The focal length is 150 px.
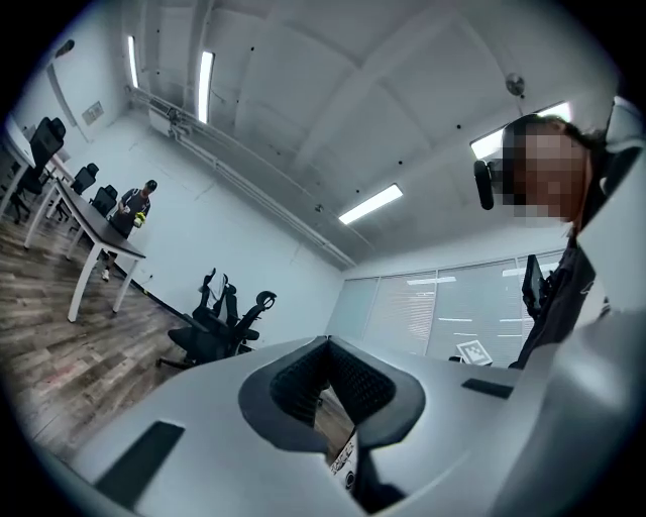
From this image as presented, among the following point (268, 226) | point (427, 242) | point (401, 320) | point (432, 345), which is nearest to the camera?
point (432, 345)

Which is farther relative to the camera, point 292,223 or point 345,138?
point 292,223

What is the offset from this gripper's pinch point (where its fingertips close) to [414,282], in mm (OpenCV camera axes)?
(1407, 275, 2108)

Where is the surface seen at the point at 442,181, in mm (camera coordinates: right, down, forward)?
(1971, -1352, 2020)

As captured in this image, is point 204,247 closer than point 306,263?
Yes

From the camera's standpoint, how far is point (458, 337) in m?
1.29

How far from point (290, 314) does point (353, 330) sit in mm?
1363

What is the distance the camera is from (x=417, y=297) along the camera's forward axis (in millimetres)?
2032

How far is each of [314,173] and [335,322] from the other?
3317 millimetres

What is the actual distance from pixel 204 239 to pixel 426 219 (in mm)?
4394

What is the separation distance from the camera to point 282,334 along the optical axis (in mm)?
2943

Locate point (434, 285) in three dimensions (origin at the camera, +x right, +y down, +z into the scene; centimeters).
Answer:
(156.4, 33.9, 190.5)

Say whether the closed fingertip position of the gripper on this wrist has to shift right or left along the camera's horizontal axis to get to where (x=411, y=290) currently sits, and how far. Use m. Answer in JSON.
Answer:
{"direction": "right", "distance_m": 1.335}

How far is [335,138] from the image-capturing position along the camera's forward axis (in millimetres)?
2285

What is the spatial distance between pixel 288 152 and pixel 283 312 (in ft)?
11.32

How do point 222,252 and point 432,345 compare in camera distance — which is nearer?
point 432,345

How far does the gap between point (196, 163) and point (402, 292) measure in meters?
5.03

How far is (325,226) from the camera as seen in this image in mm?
3736

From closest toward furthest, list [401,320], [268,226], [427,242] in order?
[401,320]
[427,242]
[268,226]

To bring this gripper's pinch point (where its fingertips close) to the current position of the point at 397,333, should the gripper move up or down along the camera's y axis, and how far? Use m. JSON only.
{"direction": "down", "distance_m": 0.991}

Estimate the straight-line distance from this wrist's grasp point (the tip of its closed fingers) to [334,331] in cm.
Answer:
324.0

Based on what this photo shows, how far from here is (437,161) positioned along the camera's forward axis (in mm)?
1821

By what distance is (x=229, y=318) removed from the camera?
2.26 metres

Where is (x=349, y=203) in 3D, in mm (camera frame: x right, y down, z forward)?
(577, -1367, 3433)

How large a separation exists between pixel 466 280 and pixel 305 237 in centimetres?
329.7

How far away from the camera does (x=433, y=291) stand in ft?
6.13

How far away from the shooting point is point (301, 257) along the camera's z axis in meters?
3.56
